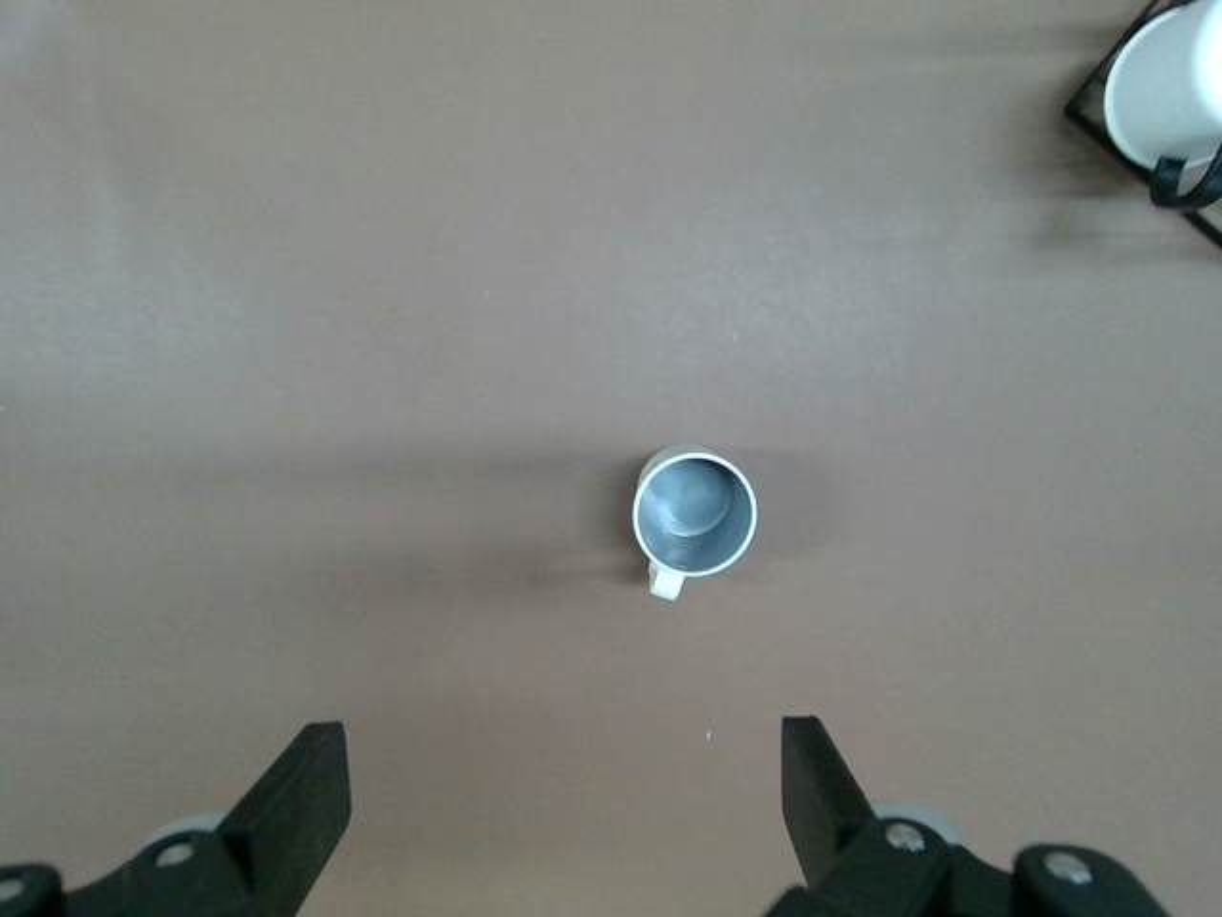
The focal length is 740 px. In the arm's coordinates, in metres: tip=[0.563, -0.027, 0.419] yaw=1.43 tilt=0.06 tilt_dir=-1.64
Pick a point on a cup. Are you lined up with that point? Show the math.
Cup: at (694, 507)
Where the gripper would land: (627, 472)
Offset right in the image ≈ 0.052 m
Offset up in the image ≈ -0.027 m
Image right, in the arm's axes = (cos(yaw), sin(yaw)) = (cos(1.43), sin(1.43)) = (0.140, 0.990)
Image up, in the arm's axes = (-sin(yaw), cos(yaw)) = (-0.990, 0.140)
Move = offset right × image right + offset up × image up = 0.052 × (0.140, 0.990) + (-0.027) × (-0.990, 0.140) = (0.034, 0.048) m
Goal = tip + move = (0.563, -0.027) + (0.034, 0.048) = (0.597, 0.021) m
Length of the move = √(0.034² + 0.048²) = 0.059 m
Lined up (within 0.02 m)? 0.059 ≥ 0.02, so no
